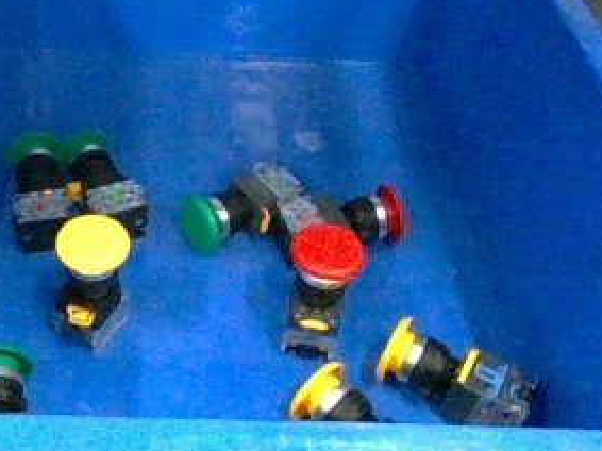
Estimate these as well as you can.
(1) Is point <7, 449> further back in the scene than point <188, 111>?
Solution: no
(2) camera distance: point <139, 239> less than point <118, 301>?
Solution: no
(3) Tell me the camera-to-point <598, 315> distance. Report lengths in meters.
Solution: 0.417
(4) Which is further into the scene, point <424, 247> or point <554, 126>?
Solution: point <424, 247>
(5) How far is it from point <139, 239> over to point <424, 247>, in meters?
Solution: 0.184
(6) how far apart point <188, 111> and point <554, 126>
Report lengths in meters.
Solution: 0.278
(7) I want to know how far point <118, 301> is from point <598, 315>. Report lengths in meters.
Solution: 0.241
